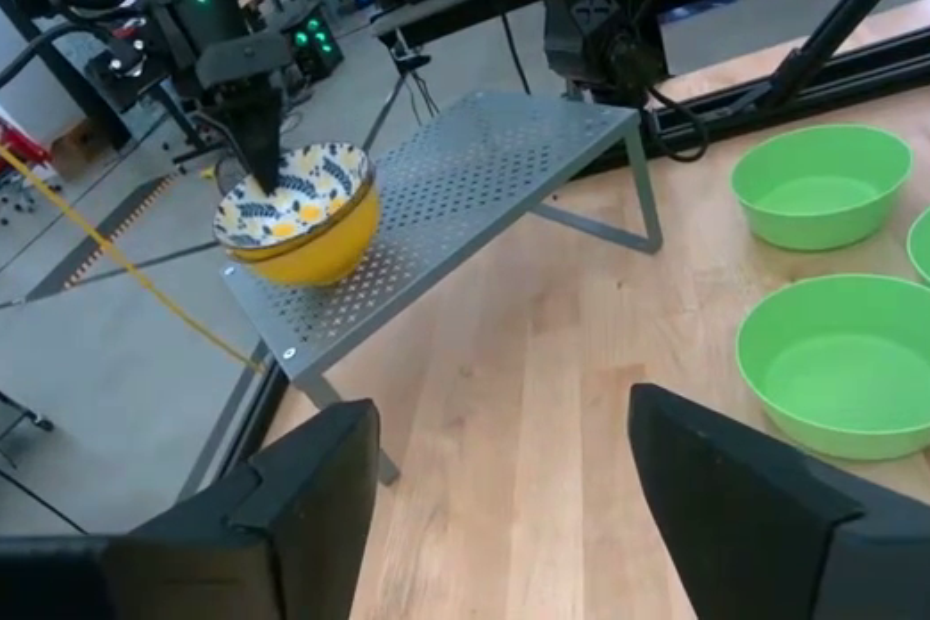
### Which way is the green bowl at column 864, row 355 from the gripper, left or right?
Right.

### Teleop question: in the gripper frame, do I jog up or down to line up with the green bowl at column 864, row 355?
Down.

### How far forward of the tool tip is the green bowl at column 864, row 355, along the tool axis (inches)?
9.2in.

